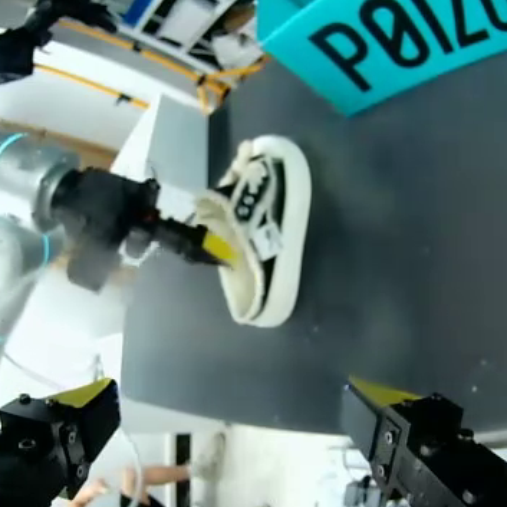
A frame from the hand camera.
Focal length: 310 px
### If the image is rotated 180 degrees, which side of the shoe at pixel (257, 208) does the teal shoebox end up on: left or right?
Left.

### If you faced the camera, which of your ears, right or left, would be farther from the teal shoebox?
Right.

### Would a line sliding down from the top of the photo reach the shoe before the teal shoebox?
No.

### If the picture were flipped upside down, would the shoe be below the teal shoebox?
No.

